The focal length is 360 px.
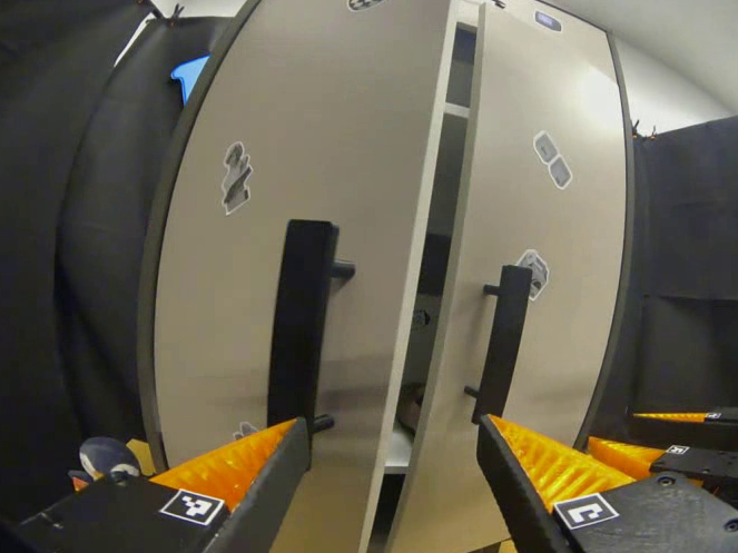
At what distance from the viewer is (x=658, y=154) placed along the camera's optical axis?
1090mm

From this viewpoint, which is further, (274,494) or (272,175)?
(272,175)

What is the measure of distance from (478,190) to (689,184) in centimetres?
145.1

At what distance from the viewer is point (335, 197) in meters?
0.203

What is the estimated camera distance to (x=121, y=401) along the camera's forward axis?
62.3 cm

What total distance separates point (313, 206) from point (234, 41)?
249 mm

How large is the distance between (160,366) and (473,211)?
0.310m

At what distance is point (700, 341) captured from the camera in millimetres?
1004

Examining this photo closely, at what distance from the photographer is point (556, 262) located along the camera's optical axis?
0.306 meters

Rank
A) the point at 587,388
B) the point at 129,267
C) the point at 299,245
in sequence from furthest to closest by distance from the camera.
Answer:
1. the point at 129,267
2. the point at 587,388
3. the point at 299,245

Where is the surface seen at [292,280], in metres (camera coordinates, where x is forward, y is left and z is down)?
(0.186, 0.041, 0.003)

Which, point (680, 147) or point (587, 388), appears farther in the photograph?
point (680, 147)

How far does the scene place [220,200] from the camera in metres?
0.244

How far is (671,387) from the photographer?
109.8 centimetres

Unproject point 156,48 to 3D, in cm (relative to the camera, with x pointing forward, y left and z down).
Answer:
(61.1, 58.1, -65.5)

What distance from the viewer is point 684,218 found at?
1.048 metres

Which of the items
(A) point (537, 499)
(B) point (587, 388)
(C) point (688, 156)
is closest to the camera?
(A) point (537, 499)

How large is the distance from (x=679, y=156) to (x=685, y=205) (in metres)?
0.245

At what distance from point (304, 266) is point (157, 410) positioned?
23.4cm

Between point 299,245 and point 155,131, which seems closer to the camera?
point 299,245

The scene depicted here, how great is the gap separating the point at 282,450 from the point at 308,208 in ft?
0.507

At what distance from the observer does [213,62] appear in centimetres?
26.2

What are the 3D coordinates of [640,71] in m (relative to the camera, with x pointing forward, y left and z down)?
(1.218, -1.473, -1.308)
